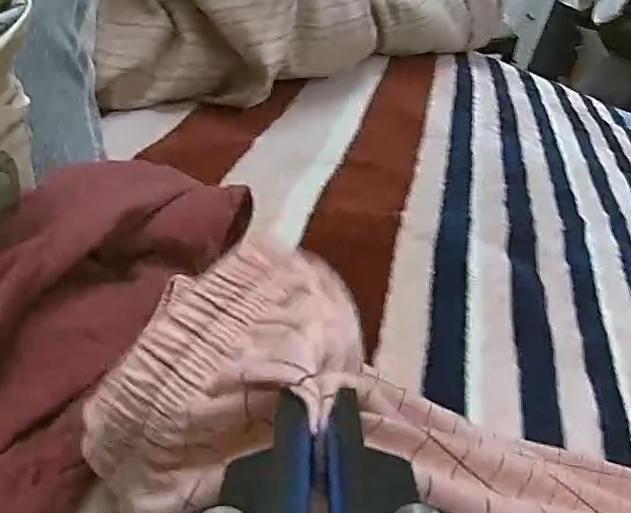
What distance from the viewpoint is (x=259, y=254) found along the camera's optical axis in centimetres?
18.6

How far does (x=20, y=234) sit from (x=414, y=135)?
50.1 cm

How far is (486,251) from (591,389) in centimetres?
16.3

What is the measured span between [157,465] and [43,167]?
0.913 feet

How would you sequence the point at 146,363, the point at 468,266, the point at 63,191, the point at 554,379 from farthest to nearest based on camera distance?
1. the point at 468,266
2. the point at 554,379
3. the point at 63,191
4. the point at 146,363

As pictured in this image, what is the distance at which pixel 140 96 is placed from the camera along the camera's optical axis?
52.0 cm

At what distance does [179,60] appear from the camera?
1.710 ft

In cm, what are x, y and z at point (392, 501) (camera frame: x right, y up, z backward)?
(1.2, -3.8, -8.5)

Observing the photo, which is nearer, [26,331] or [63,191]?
[26,331]

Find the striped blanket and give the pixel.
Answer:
(559,230)

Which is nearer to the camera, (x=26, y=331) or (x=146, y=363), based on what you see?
(x=146, y=363)

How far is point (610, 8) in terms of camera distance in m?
1.44

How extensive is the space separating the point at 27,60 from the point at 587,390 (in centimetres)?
45.8

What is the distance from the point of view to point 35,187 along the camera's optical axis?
0.30 metres

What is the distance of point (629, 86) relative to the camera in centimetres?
170.8

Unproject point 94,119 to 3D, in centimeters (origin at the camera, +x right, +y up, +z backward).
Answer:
(-17.0, 10.5, -42.1)

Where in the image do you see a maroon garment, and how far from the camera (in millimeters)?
(13, 335), 245 millimeters

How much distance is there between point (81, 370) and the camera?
26.1 centimetres

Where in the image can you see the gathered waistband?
[224,316]

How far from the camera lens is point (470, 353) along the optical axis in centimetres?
39.8
